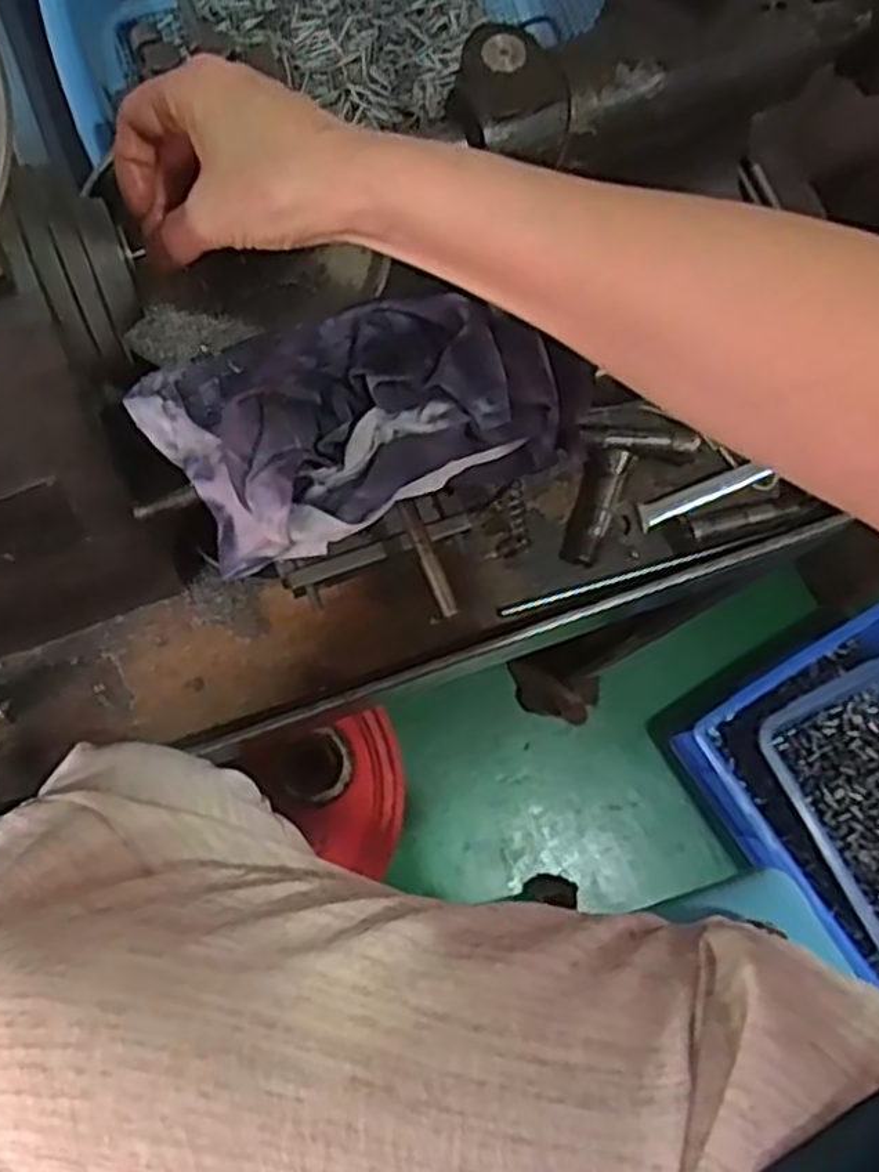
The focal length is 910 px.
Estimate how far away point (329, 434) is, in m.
0.338
